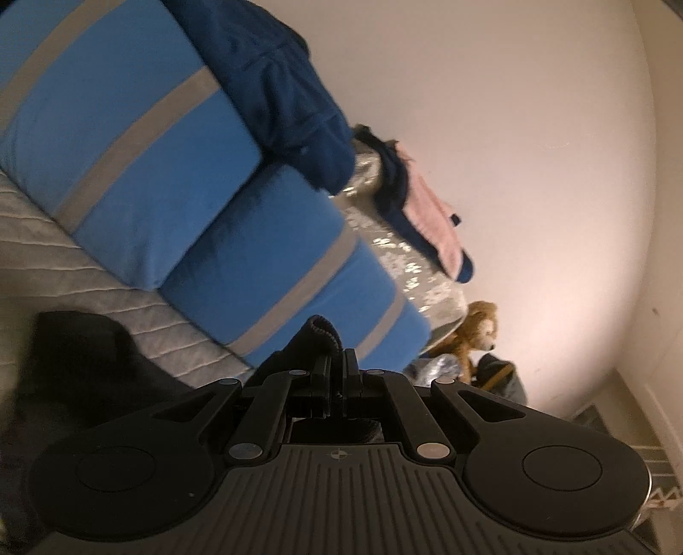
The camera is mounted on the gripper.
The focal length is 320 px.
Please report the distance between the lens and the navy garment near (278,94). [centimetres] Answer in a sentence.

The range from the camera to the navy garment near (278,94) is 43 centimetres.

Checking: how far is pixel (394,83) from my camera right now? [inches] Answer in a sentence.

The z-distance from the camera to pixel (394,83) is 26 inches.

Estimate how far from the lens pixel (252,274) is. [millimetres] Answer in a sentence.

The distance between the lens and pixel (252,274) is 506 millimetres.

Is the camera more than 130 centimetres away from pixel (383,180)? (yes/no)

No.

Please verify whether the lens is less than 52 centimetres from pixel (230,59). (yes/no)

Yes.

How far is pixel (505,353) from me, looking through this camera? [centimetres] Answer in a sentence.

Seen from the camera, pixel (505,353) lies at a depth of 152 centimetres.

